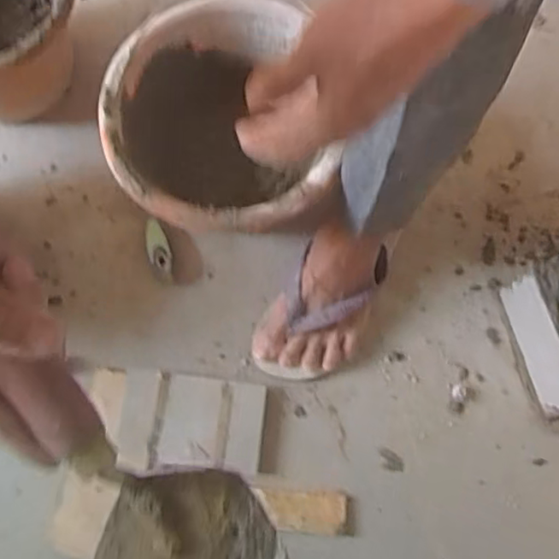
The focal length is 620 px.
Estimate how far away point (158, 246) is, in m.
0.723
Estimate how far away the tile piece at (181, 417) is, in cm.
67.9
